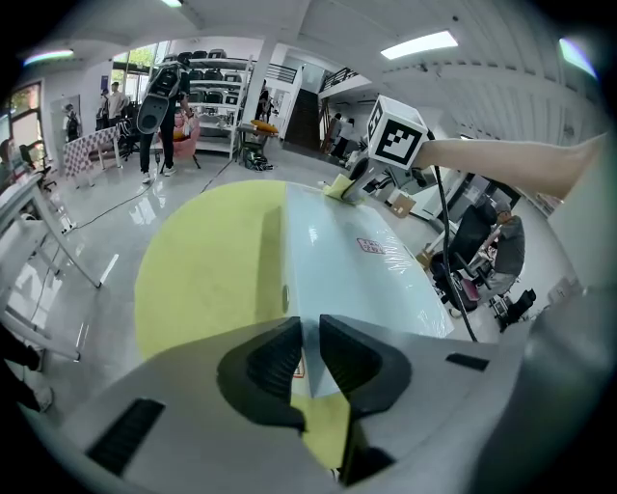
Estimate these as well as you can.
Measured in 3D, the distance from the point at column 260, row 197 to the point at column 321, row 129 is 6.50 metres.
From the viewpoint of this photo, the point at column 260, row 197 is 0.31 metres away.
The point at column 256, row 124 lies at roughly 2.17 metres from the camera.
